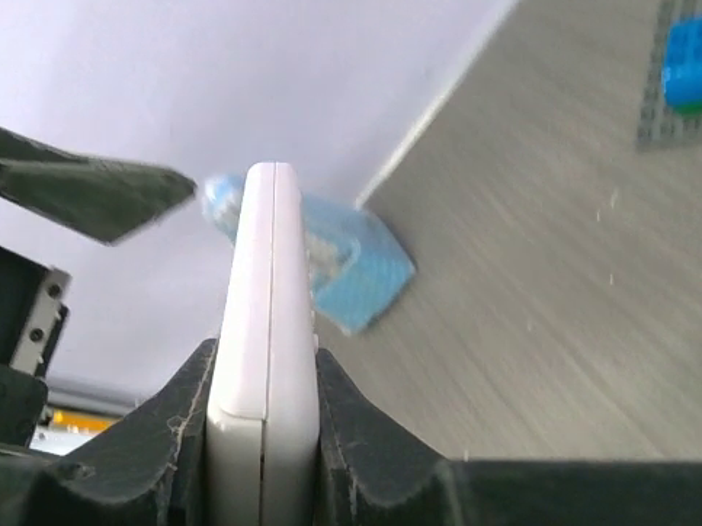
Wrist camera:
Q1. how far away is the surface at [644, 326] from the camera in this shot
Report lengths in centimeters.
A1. 46.7 centimeters

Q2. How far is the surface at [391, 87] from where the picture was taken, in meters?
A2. 0.757 meters

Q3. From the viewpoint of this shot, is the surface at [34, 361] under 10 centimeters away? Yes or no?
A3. no

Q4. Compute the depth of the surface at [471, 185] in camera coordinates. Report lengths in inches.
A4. 24.8 inches

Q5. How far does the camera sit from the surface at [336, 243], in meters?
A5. 0.607 meters

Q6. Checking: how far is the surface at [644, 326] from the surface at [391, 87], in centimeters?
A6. 41.5 centimeters

